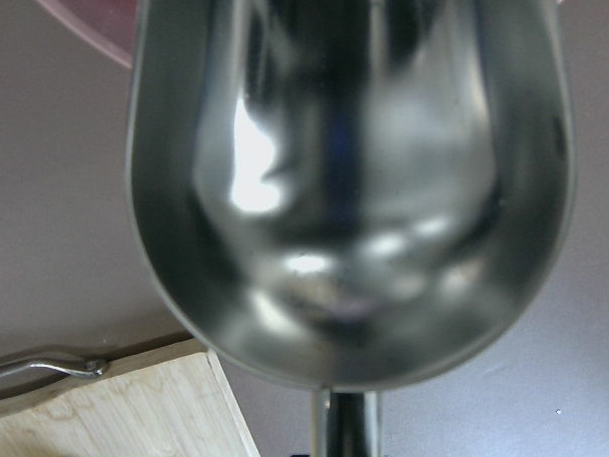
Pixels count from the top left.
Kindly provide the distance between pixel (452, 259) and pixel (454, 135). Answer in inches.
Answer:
1.4 inches
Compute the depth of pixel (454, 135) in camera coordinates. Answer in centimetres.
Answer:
13.7 centimetres
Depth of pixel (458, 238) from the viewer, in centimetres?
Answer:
13.6 centimetres
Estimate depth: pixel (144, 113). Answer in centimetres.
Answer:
12.7 centimetres
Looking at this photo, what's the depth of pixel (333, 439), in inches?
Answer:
4.0 inches
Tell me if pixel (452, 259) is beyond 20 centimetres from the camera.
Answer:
no
